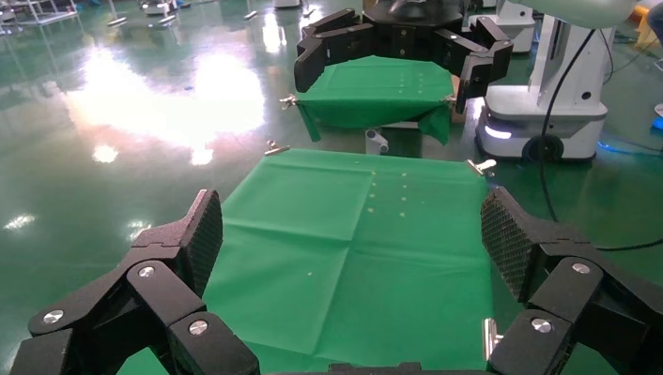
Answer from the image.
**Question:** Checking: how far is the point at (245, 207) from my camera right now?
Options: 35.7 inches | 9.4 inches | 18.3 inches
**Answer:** 35.7 inches

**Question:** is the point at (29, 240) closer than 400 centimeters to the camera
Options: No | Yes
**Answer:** Yes

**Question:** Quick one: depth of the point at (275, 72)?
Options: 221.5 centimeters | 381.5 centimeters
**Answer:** 381.5 centimeters

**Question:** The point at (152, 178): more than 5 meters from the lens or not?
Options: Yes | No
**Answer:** No

